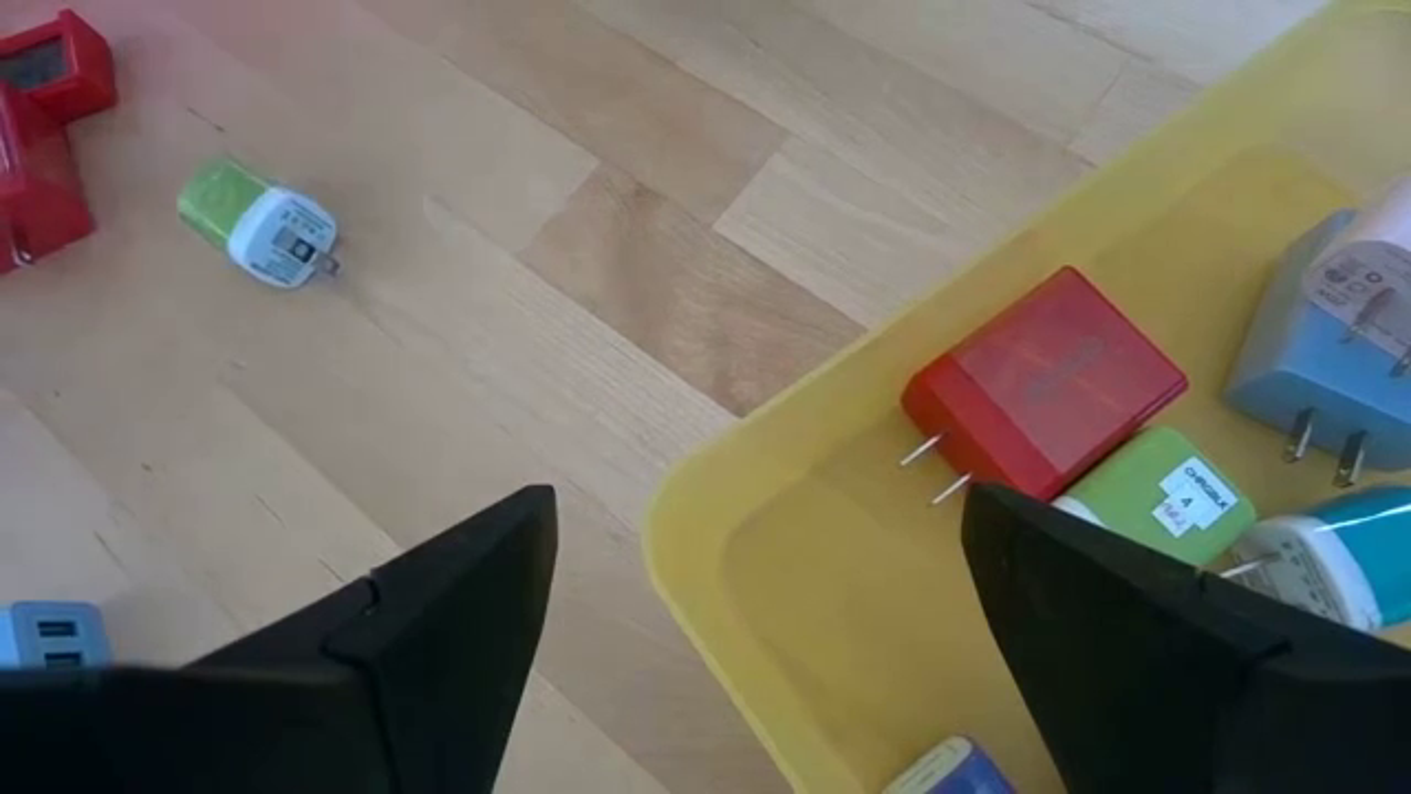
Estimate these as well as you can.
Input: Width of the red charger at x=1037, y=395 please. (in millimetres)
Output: 59 millimetres
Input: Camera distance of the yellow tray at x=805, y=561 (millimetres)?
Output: 204 millimetres
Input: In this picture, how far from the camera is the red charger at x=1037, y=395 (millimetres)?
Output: 183 millimetres
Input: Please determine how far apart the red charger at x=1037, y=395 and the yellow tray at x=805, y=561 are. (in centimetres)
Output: 7.7 centimetres
